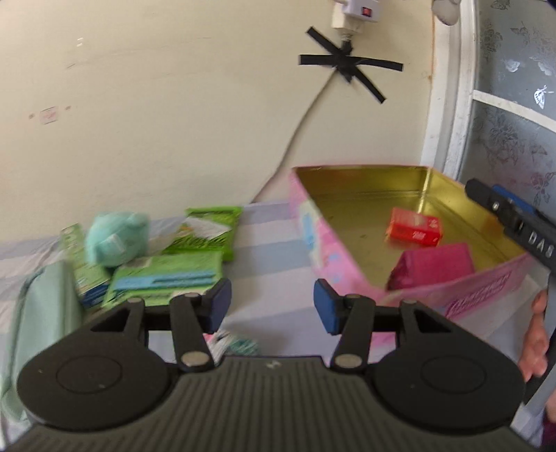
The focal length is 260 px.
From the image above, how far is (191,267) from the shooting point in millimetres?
262

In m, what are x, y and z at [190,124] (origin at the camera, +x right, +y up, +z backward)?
(-0.123, 0.152, -0.364)

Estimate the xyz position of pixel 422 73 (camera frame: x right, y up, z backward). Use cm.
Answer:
(33.1, 33.1, -42.8)

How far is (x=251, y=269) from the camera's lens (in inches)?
11.86

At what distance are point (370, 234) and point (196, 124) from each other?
31.2 cm

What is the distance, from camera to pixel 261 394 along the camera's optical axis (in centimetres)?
4.8

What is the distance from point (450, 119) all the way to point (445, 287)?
0.49 metres

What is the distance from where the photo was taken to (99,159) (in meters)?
0.34

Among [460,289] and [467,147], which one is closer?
[460,289]

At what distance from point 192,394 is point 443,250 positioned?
0.928ft

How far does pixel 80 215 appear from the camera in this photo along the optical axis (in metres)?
0.37

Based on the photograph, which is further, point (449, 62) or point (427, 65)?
point (427, 65)

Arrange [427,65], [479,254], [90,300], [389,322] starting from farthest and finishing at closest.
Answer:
[427,65], [479,254], [90,300], [389,322]

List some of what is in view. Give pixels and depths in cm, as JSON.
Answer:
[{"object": "red carton", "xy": [415, 231], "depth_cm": 33.8}, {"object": "gold-lined pink tin", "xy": [334, 254], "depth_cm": 23.1}, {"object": "mint plush toy", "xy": [111, 240], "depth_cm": 22.2}]

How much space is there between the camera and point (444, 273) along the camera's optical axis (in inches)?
8.84

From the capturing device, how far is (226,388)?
0.05 m

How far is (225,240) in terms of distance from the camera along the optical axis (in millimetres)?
314

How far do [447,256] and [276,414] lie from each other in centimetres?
27.0
